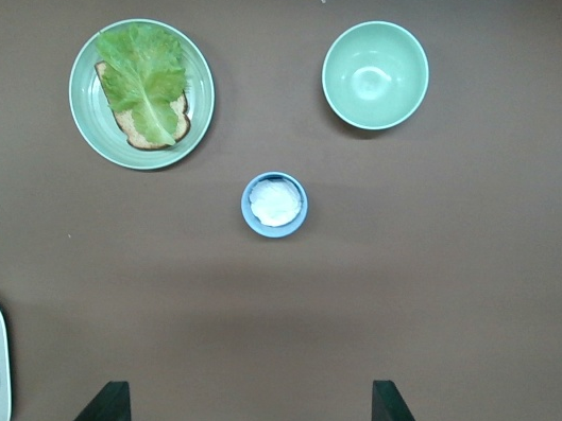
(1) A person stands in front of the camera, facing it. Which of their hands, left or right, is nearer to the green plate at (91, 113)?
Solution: Right.
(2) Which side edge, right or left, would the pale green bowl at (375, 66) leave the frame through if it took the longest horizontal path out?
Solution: Left.
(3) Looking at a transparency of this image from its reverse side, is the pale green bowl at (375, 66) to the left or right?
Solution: Left.
